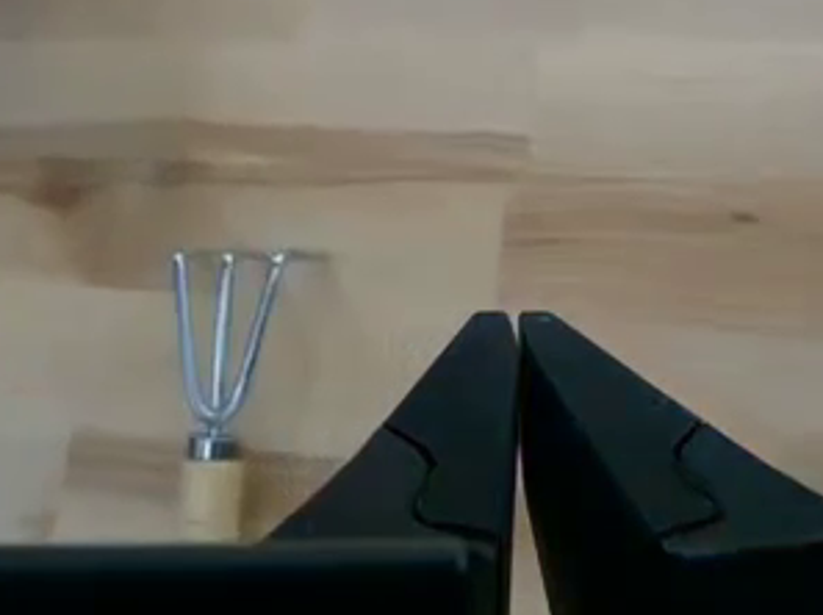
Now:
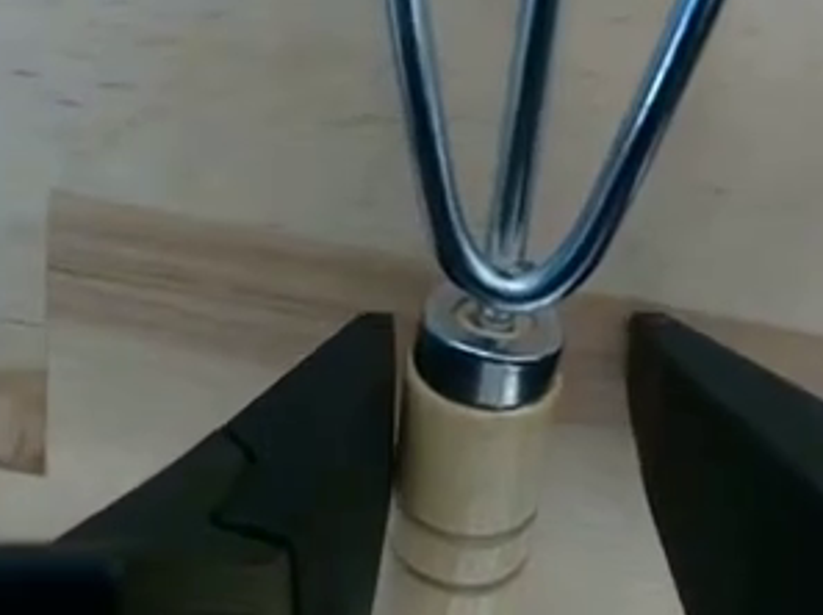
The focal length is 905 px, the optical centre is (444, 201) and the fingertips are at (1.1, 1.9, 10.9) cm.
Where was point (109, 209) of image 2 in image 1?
[94, 433]
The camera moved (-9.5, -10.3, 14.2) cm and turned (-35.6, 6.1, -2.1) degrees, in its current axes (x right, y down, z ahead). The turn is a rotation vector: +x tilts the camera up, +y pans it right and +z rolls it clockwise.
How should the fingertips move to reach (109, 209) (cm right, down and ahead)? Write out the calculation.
Same point in image 1: (94, 433)
Lens distortion: small
Corrected for the turn = (94, 433) rotated by (35.6, -6.1, 2.1) degrees = (-41, -171)
Parallax in y = -171 - 209 = -380 px
Pixels from centre = -171 - 201 = -372 px
Depth = (focal length * move down - pixels from centre * move ahead) / parallax = (905 * (-10.3) - (-372) * 14.2) / (-380) = (-9321.5 - (-5282.4)) / (-380) = -4039.1 / (-380) = 10.6 cm
Right of the camera = (x - centre x) * depth / focal length = (109 - 444) * 10.6 / 905 = -3.9 cm
Down from the camera = (y - centre y) * depth / focal length = (209 - 201) * 10.6 / 905 = 0.1 cm
From the fingertips = (right, down, depth) - fingertips = (-3.9, 0.1, 10.6) - (1.1, 1.9, 10.9) = (-5.0, -1.8, -0.3) cm
Is that point where the fingertips would close? maybe
